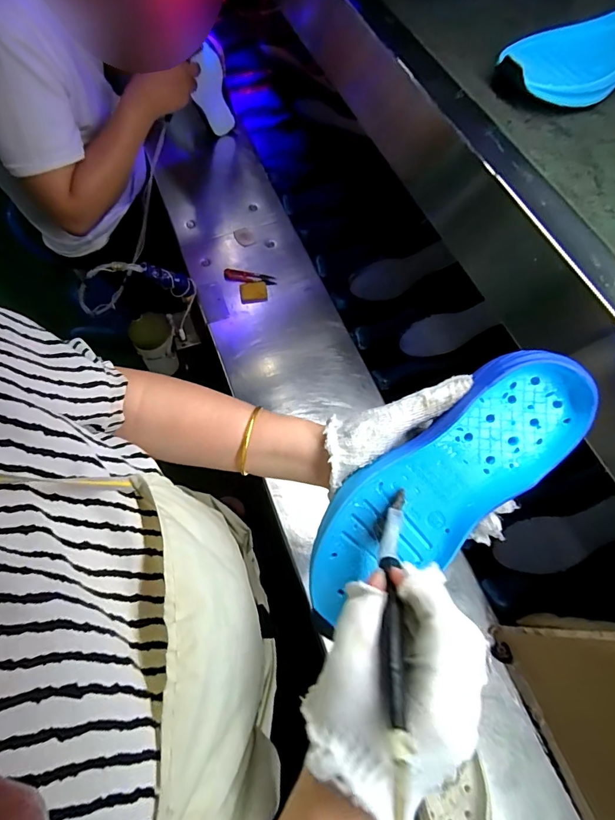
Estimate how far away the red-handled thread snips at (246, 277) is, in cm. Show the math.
Opposite edges: (223, 273), (276, 282)
Physical size ≈ 10.6 cm
Size in the image = sqrt((276 - 223)^2 + (282 - 273)^2) = 54 px
Focal length ≈ 430 px
Depth = focal length * physical size / size in the image = 430 * 10.6 / 54 = 84.4 cm
